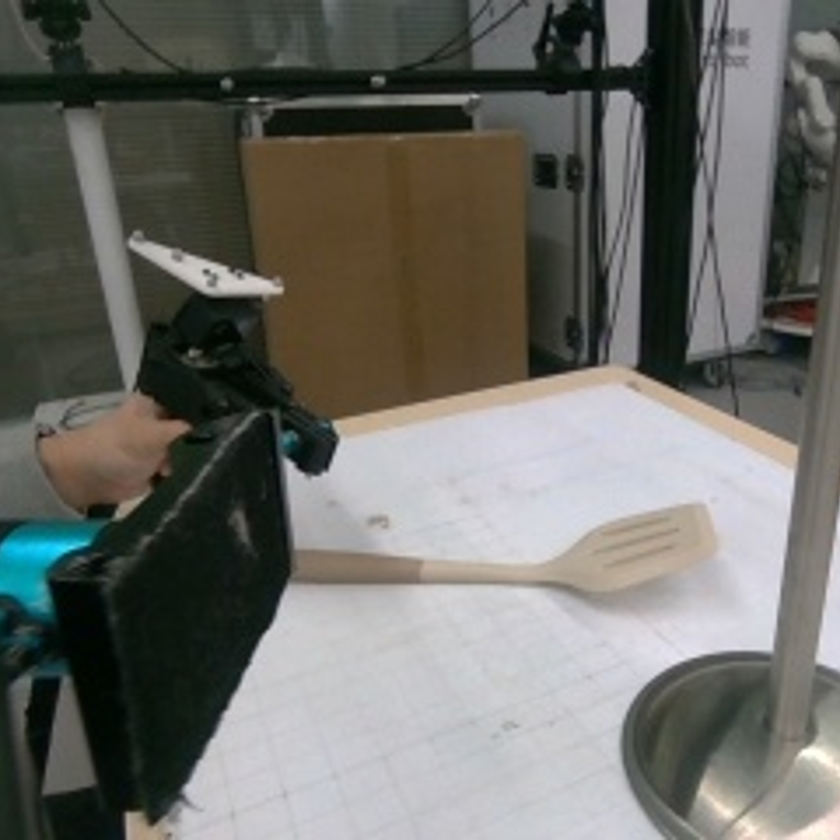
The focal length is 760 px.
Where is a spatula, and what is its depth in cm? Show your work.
Position in the image: (649, 544)
Edges: (342, 584), (714, 540)
Span in the image = sqrt((714 - 342)^2 + (584 - 540)^2) = 375 px
Actual span: about 24.6 cm
Distance = focal length * actual span / span in the image = 760 * 24.6 / 375 = 49.9 cm
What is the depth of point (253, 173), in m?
1.952
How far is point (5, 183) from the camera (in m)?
2.304
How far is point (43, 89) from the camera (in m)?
1.048
